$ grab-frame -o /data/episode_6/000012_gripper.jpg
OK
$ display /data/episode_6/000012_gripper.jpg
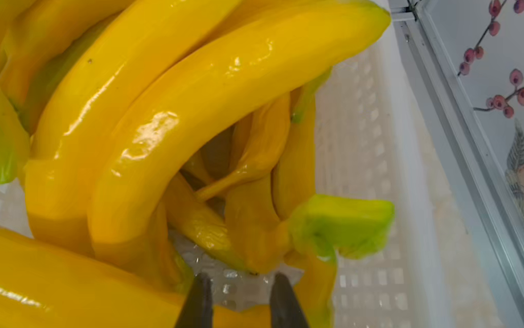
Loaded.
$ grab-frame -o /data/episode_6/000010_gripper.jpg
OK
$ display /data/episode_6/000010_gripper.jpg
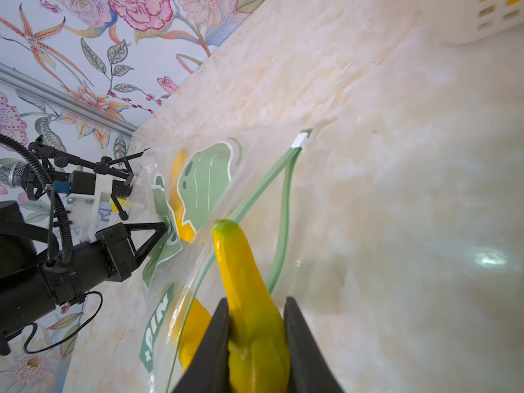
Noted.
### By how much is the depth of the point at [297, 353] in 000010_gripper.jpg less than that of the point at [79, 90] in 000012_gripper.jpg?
5.2 centimeters

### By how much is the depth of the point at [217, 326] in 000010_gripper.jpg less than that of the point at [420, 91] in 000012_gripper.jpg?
31.0 centimeters

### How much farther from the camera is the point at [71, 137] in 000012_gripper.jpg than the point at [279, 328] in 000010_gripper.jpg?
4.3 centimeters

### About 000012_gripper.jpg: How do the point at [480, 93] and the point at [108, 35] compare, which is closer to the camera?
the point at [108, 35]

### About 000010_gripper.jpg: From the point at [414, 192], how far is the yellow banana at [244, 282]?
13.8 centimeters

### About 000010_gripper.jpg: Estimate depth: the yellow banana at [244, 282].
8.6 centimeters

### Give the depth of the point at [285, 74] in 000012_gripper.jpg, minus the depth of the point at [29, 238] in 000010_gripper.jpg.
-8.5 centimeters

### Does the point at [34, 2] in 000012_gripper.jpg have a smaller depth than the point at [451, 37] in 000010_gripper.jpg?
yes

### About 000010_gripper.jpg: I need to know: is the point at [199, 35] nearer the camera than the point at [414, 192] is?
no

